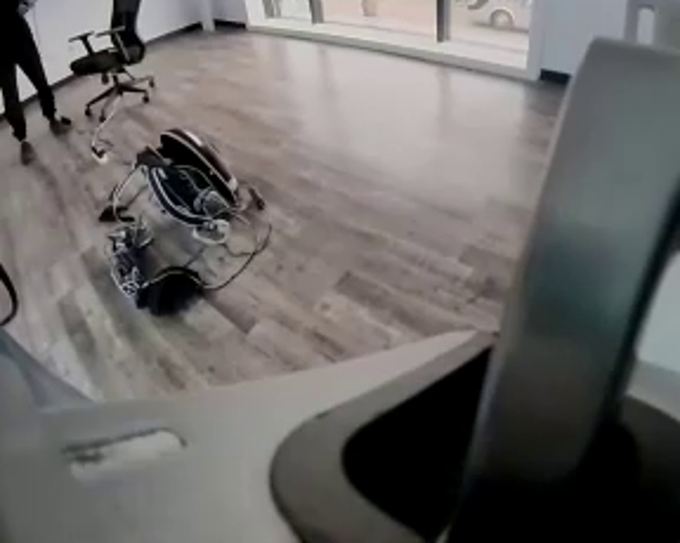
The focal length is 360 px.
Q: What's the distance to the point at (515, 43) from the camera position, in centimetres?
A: Its depth is about 221.5 centimetres.
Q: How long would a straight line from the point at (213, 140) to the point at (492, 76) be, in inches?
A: They're about 77.8 inches apart.
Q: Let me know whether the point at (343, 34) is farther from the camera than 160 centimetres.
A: Yep.
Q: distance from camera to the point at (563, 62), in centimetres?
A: Roughly 184.7 centimetres.
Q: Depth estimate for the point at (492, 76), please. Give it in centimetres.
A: 221.4 centimetres, roughly.
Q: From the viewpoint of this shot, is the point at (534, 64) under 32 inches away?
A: Nope.
